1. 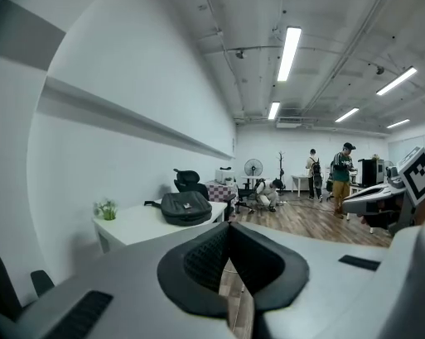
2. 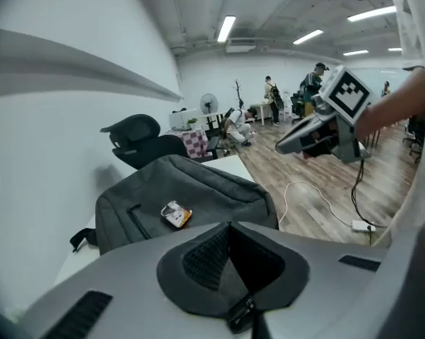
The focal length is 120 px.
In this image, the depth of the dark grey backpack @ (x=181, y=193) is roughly 0.30m.
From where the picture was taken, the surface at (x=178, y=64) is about 3.58m away.
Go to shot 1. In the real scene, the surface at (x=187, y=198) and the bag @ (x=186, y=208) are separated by 0.16m, point to point.
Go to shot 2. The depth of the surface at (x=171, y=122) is 1.88m.
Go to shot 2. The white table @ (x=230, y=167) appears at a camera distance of 0.47m.
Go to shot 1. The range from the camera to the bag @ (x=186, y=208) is 0.83m.
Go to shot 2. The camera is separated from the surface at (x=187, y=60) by 3.52m.
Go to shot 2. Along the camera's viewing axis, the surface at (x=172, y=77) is 2.61m out.
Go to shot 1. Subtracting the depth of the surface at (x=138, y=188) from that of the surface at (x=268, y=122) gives 3.85m.
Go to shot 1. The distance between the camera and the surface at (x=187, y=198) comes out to 0.98m.
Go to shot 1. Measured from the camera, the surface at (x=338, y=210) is 2.00m away.
